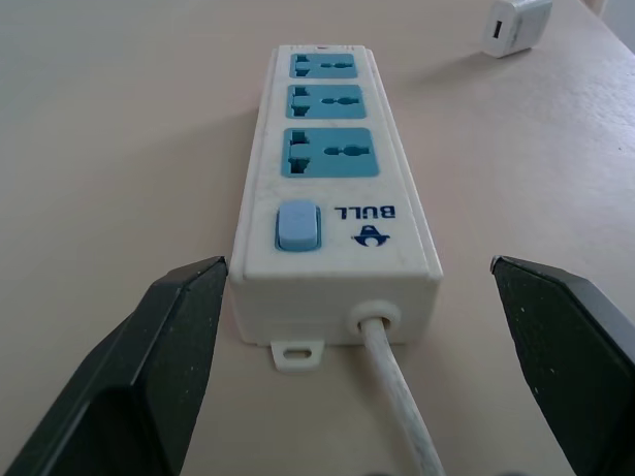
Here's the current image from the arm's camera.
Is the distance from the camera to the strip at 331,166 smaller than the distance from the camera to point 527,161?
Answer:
Yes.
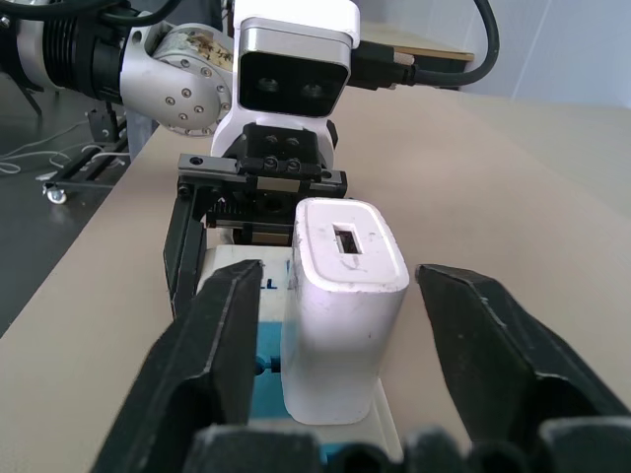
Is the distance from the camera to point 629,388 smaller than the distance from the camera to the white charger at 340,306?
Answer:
No.
